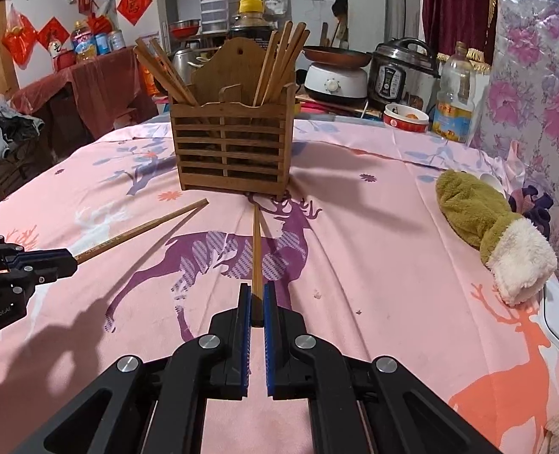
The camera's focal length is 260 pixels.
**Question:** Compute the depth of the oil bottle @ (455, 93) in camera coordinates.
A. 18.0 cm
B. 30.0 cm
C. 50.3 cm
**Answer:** C.

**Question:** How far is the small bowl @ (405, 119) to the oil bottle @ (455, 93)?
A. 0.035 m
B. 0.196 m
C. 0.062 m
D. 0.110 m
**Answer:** B.

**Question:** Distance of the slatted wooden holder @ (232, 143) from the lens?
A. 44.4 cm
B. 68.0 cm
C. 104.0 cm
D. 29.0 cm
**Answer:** D.

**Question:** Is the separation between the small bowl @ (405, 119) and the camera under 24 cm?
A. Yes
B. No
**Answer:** B.

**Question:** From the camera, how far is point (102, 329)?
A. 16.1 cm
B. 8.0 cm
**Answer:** A.

